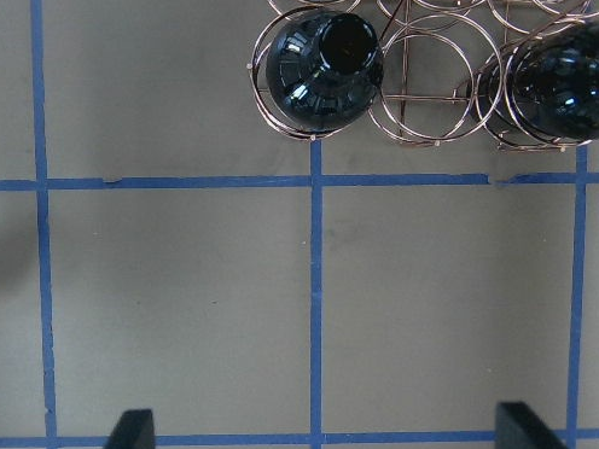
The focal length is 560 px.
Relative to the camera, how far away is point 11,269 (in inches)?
19.55

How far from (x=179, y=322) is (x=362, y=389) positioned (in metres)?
0.179

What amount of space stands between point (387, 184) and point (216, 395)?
9.78 inches

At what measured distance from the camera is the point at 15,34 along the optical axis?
474 mm

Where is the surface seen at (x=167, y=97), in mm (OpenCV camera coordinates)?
(-116, -112, 485)

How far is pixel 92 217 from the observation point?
0.494 meters

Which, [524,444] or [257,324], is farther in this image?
[257,324]

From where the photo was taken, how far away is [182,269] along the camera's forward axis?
503 mm

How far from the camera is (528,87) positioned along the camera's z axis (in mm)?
361

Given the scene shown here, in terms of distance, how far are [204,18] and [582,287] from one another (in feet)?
1.370

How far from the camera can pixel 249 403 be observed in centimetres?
51.9

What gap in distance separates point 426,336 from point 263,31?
307mm

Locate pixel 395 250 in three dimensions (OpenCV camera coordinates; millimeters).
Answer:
(87, 23, 509)

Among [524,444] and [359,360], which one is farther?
[359,360]

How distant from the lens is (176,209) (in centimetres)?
49.7

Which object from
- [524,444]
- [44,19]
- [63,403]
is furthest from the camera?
[63,403]

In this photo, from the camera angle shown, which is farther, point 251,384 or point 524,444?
point 251,384

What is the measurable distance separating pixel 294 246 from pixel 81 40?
260mm

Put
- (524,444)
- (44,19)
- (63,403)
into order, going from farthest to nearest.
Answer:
(63,403), (44,19), (524,444)

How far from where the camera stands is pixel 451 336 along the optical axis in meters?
0.519

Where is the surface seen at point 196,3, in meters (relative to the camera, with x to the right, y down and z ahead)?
(-0.090, -0.193, 0.477)

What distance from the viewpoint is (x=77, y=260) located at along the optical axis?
49.8 centimetres

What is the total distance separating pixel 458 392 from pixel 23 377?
40.0 cm
